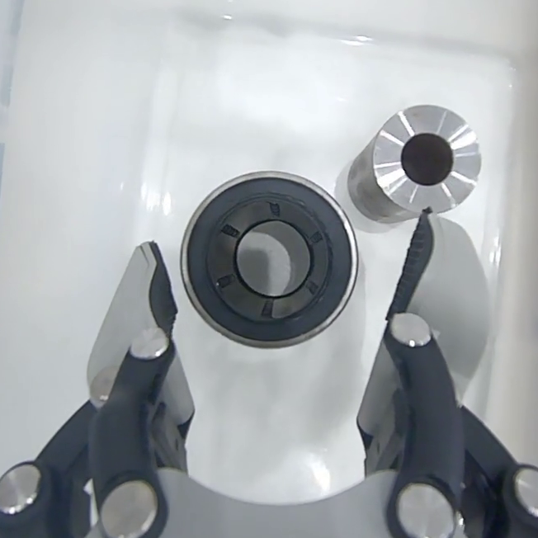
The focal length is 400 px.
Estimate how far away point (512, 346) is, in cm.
17.5
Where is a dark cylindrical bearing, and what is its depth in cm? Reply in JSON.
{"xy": [270, 247], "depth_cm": 11.7}
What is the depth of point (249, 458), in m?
0.180
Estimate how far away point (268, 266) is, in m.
0.117
